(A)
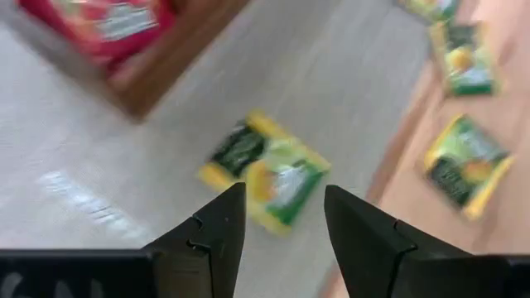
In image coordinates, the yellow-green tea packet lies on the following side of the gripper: right.
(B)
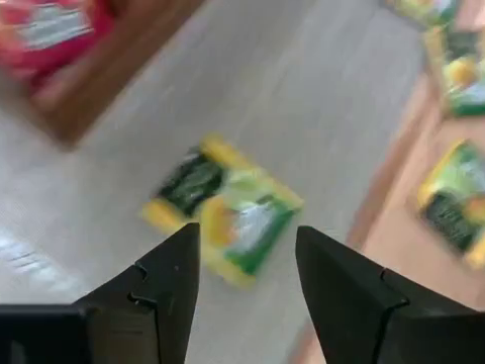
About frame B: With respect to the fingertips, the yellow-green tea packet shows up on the right side of the frame.
